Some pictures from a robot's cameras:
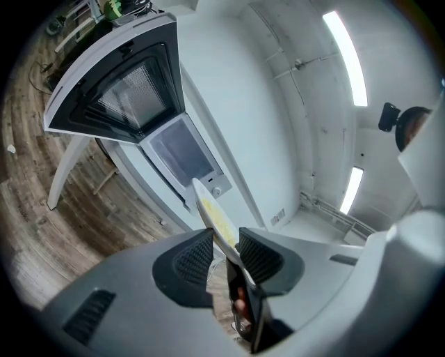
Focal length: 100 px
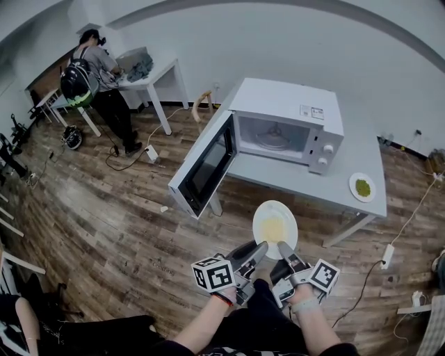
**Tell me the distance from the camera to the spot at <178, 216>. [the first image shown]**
around 0.37 m

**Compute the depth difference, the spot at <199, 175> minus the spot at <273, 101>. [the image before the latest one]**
around -1.16 m

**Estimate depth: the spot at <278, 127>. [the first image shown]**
around 1.90 m

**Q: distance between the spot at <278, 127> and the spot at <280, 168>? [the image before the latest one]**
around 0.90 m

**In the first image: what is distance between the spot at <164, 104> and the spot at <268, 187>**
around 2.41 m

